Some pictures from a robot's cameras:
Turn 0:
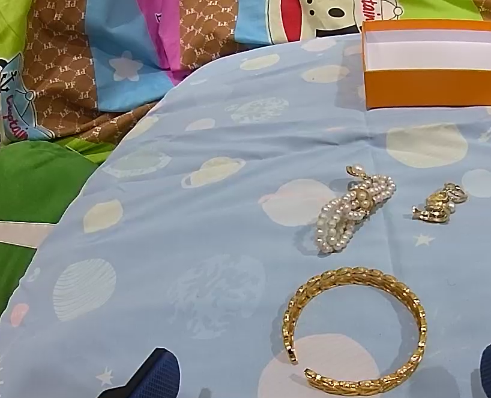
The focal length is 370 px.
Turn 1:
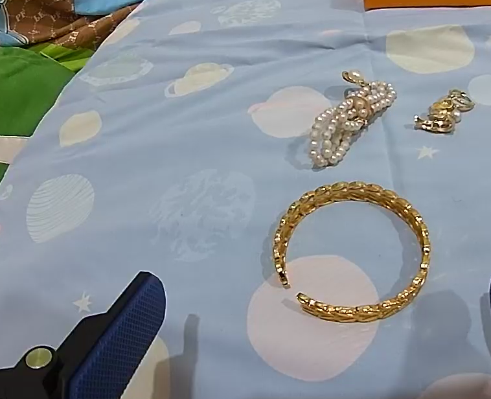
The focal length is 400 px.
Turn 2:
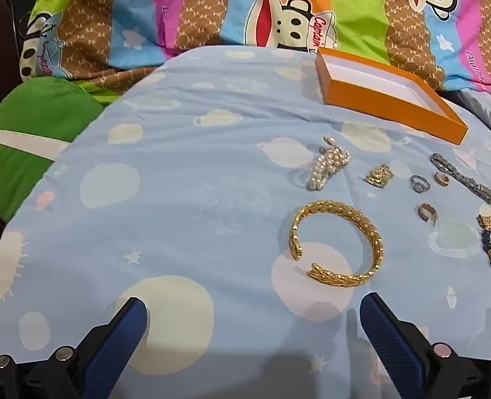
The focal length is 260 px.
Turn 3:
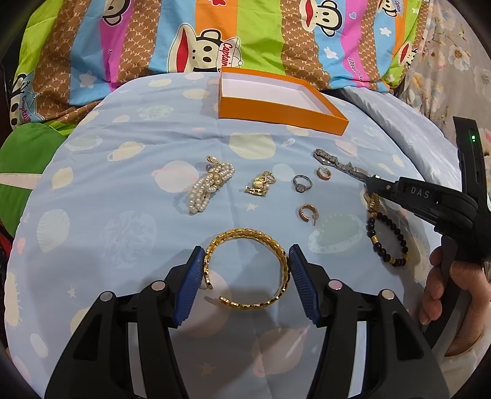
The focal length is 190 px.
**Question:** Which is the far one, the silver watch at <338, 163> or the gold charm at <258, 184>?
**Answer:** the silver watch

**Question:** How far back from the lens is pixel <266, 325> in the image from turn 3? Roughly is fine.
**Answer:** roughly 10 cm

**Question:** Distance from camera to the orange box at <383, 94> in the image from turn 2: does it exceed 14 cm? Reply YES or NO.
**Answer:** YES

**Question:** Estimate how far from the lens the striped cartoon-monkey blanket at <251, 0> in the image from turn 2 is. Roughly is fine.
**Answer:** roughly 48 cm

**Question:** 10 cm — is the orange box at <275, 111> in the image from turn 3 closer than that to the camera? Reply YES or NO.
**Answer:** NO

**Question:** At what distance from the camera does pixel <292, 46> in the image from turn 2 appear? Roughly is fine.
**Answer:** roughly 50 cm

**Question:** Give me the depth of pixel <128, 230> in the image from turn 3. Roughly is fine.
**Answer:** roughly 13 cm

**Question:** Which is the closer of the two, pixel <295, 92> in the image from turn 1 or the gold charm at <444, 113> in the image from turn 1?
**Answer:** the gold charm at <444, 113> in the image from turn 1

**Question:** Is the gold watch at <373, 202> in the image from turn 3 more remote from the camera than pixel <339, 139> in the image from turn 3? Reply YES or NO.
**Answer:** NO

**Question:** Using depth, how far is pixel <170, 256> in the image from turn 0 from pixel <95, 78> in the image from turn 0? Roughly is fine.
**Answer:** roughly 50 cm

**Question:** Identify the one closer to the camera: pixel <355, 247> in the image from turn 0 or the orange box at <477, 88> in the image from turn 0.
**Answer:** pixel <355, 247> in the image from turn 0

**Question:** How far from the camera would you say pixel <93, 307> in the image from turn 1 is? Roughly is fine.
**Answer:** roughly 16 cm

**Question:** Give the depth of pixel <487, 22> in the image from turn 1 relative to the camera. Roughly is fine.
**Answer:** roughly 21 cm

